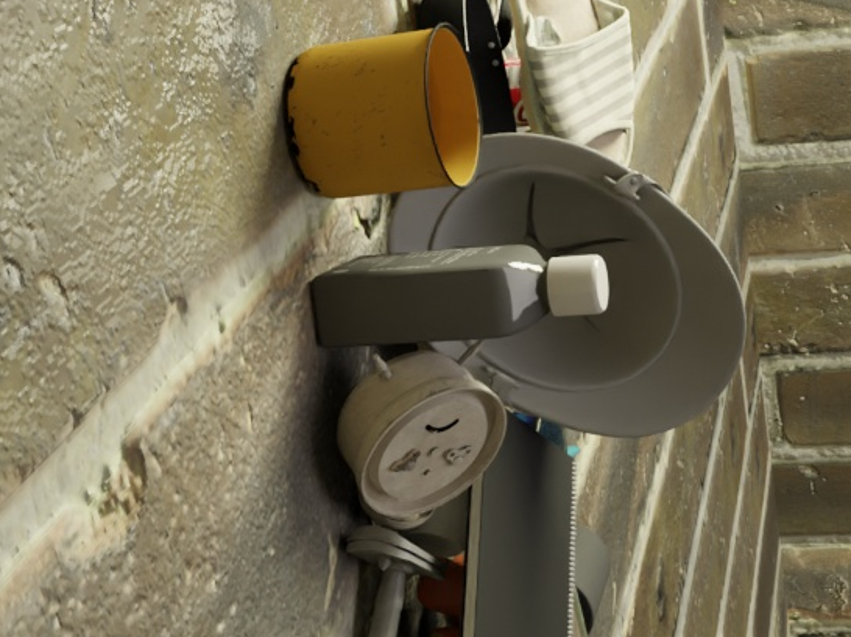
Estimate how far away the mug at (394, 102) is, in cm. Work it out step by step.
Opposite edges: (284, 112), (480, 112)
Real size ~ 12.3 cm
Size in the image = 480 - 284 = 196 px
Focal length ~ 1430 px
Depth = focal length * real size / size in the image = 1430 * 12.3 / 196 = 89.7 cm
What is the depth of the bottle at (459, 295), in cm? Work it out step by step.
Opposite edges: (311, 308), (609, 284)
Real size ~ 18.6 cm
Size in the image = sqrt((609 - 311)**2 + (308 - 284)**2) = 299 px
Depth = focal length * real size / size in the image = 1430 * 18.6 / 299 = 89.0 cm
